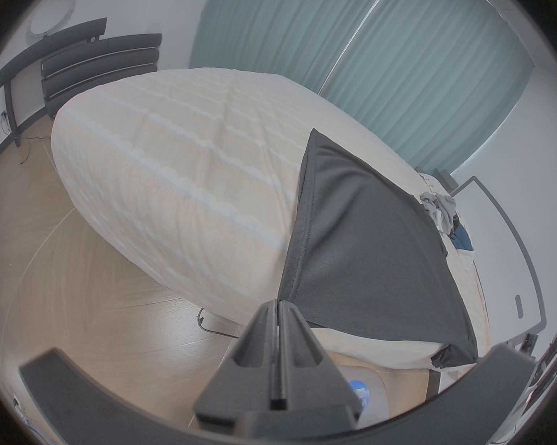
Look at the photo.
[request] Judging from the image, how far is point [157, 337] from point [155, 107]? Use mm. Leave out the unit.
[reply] 574
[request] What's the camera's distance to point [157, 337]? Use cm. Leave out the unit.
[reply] 33.1
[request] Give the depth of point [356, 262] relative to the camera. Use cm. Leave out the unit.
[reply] 20.4
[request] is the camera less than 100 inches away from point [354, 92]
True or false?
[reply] True.
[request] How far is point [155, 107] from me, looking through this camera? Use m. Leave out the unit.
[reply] 0.204
